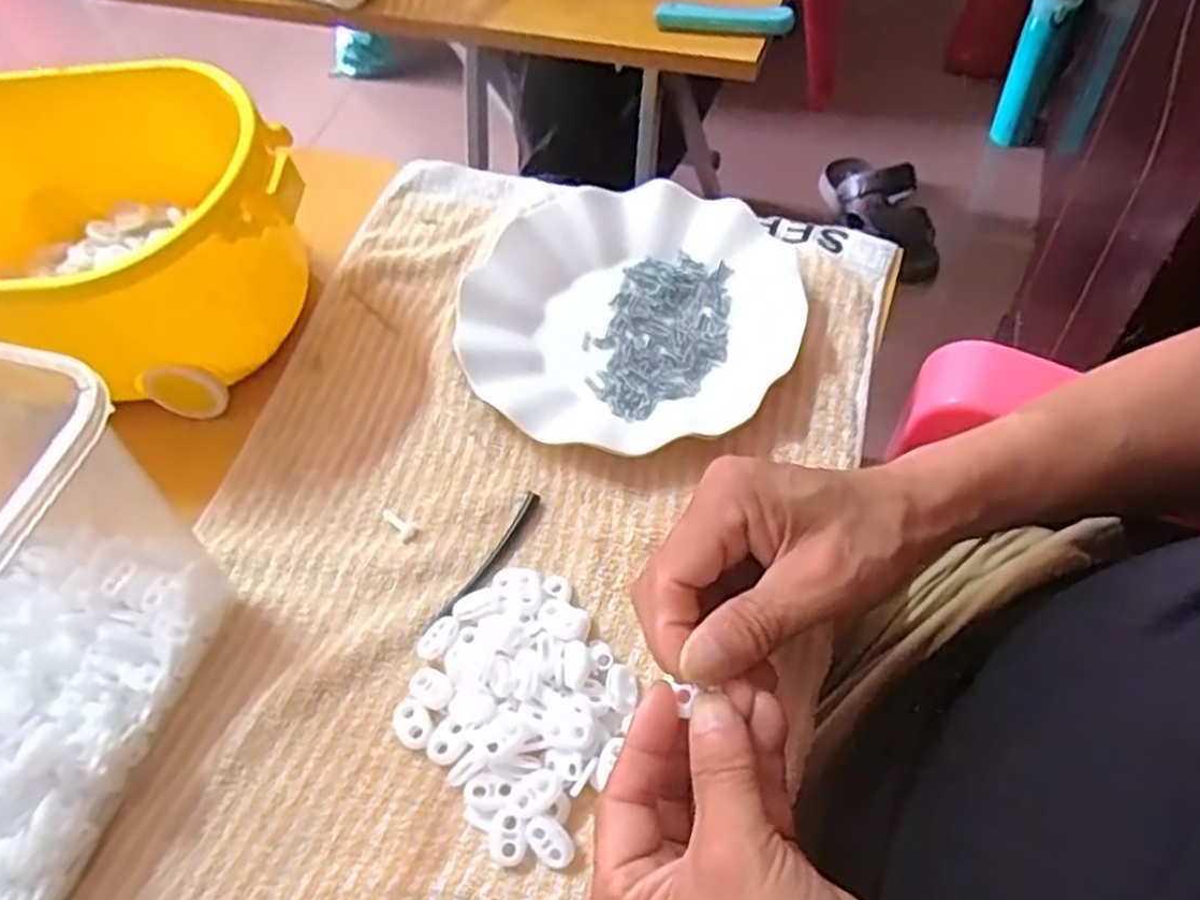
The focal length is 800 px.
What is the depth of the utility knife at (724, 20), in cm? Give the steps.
Edges: (653, 18), (796, 22)
Actual size across the line of sight ~ 10.4 cm
Size in pixels = sqrt((796 - 653)**2 + (22 - 18)**2) = 143 px
Depth = focal length * actual size / size in pixels = 800 * 10.4 / 143 = 58.2 cm
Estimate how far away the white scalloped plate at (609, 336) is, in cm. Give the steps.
Edges: (454, 317), (808, 317)
Actual size across the line of sight ~ 19.3 cm
Size in pixels = 808 - 454 = 354 px
Depth = focal length * actual size / size in pixels = 800 * 19.3 / 354 = 43.6 cm
